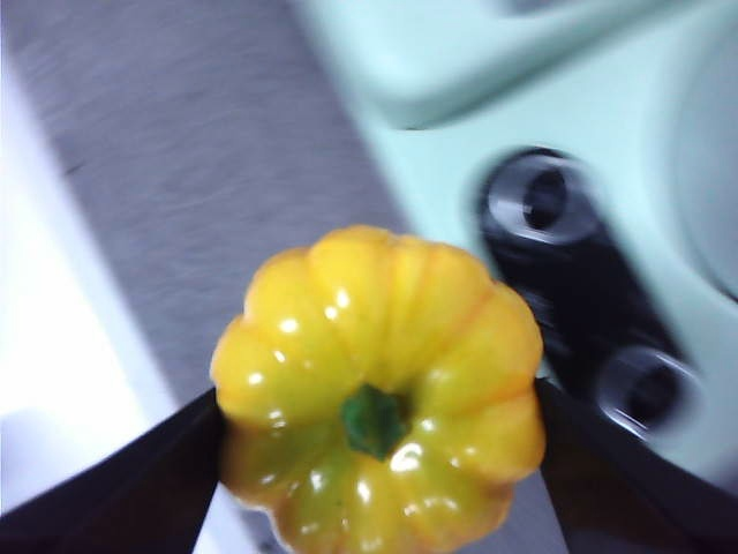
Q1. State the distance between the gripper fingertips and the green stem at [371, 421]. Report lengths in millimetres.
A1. 31 millimetres.

